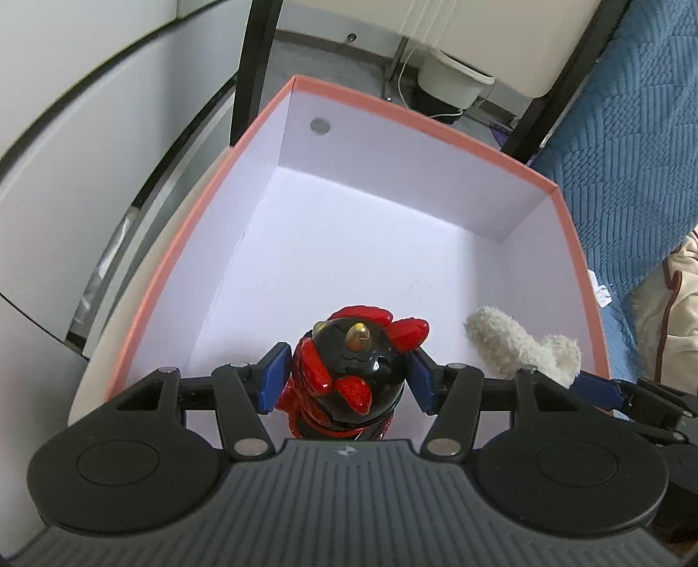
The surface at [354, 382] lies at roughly 11.6 centimeters from the camera.
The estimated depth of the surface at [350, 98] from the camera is 29.4 centimeters.
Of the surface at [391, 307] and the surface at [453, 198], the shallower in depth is the surface at [391, 307].
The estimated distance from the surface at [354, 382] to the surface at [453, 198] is 30.6 centimeters.
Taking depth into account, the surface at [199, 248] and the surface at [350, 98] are 21.0 centimeters apart.
